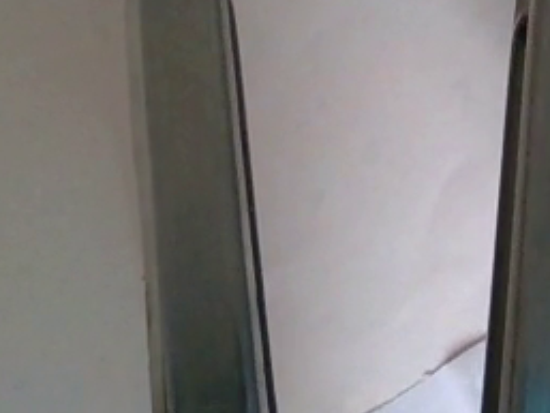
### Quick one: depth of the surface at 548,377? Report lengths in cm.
7.0 centimeters

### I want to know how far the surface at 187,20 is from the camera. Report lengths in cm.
8.6 centimeters

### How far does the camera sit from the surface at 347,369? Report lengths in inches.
9.8 inches

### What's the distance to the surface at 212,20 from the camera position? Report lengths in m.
0.086 meters

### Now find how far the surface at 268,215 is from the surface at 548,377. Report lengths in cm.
18.8 centimeters

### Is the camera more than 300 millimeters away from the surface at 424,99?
no

